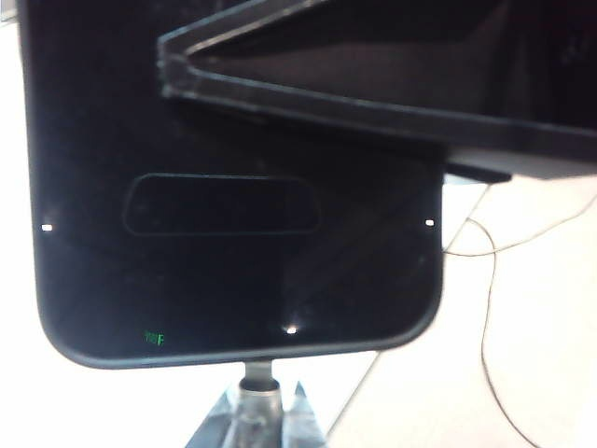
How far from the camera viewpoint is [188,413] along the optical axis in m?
0.30

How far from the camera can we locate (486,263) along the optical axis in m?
0.55

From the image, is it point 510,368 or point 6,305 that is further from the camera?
point 510,368

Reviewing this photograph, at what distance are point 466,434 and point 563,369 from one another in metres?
0.14

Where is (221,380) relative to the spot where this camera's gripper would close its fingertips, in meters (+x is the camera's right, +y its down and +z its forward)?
(-0.054, 0.077, 0.220)

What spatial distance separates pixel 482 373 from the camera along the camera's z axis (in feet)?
1.53

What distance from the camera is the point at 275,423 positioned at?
81 millimetres

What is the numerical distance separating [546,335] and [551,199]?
0.540 feet

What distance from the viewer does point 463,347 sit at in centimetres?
48.4

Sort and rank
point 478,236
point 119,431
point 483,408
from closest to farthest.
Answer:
point 119,431 < point 483,408 < point 478,236

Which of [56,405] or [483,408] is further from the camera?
[483,408]

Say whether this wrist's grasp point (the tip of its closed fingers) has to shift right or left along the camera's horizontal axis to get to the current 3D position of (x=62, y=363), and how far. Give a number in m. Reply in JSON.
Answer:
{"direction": "left", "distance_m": 0.173}

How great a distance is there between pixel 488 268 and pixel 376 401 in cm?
23.4

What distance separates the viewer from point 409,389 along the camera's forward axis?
0.45m

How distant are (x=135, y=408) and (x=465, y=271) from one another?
0.41 metres

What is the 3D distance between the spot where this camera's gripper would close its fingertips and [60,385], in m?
0.28

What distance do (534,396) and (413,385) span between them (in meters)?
0.13

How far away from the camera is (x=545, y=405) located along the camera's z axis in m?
0.45

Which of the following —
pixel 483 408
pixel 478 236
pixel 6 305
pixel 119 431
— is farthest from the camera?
pixel 478 236

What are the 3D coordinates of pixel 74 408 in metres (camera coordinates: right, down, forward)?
(-0.162, 0.128, 0.297)

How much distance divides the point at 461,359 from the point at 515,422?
7.7 cm

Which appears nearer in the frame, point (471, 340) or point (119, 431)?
point (119, 431)

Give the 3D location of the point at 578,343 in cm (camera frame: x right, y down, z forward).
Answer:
(31.1, 13.5, 48.6)

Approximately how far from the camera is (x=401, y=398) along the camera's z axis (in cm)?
44.1

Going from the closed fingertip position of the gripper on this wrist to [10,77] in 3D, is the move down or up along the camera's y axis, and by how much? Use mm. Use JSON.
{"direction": "up", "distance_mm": 231}

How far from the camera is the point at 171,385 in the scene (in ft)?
1.02

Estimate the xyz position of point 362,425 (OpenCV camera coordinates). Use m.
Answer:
(0.055, 0.198, 0.422)
